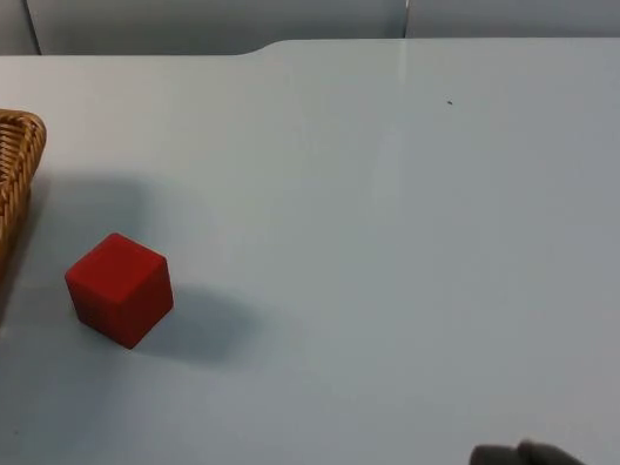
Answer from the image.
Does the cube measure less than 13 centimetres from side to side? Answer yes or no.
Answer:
Yes
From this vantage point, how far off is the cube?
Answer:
46.2 centimetres from the camera.
